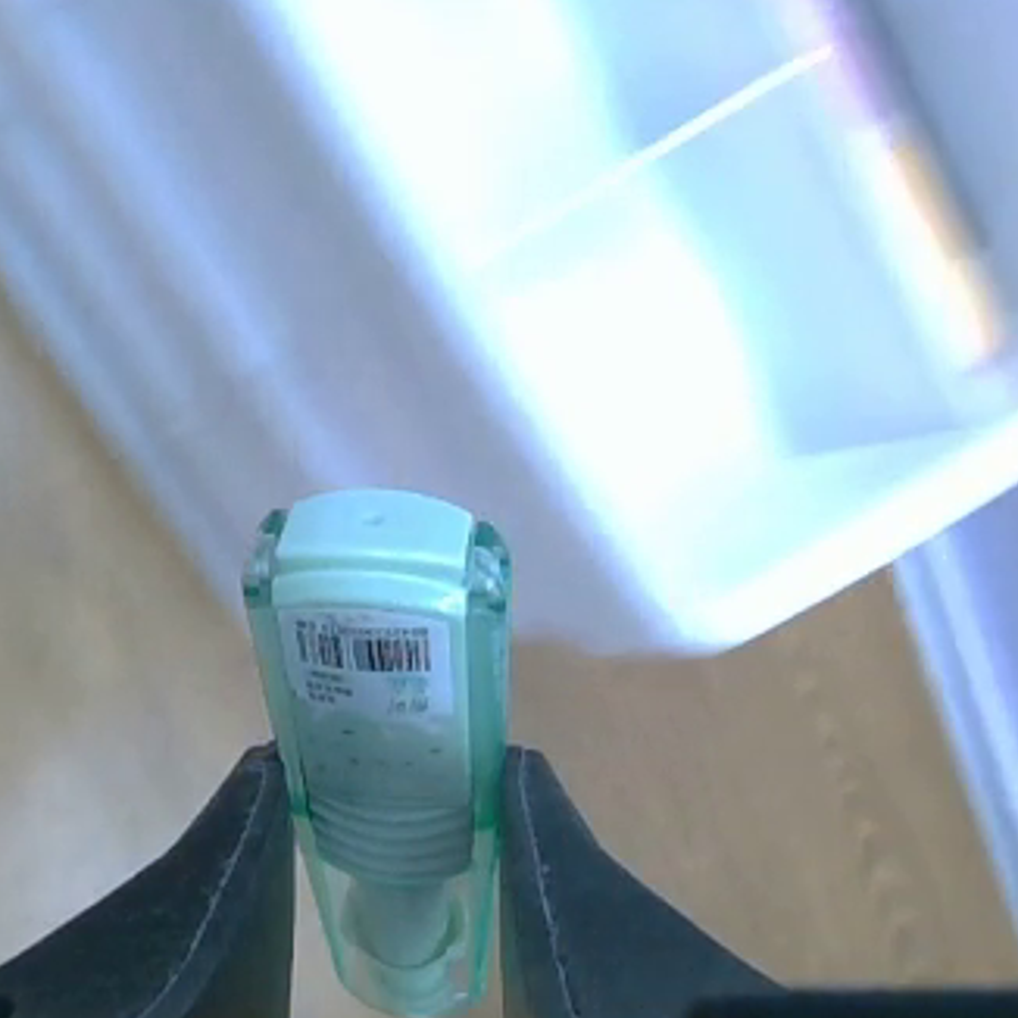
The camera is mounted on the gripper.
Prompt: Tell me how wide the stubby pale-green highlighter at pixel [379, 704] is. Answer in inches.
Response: about 1.0 in

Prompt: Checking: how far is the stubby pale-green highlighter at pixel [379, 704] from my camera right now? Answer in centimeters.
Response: about 12.4 cm

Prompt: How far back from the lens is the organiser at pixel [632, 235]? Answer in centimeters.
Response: about 21.0 cm

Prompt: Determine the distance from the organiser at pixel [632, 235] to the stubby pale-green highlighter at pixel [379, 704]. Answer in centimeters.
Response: about 11.9 cm

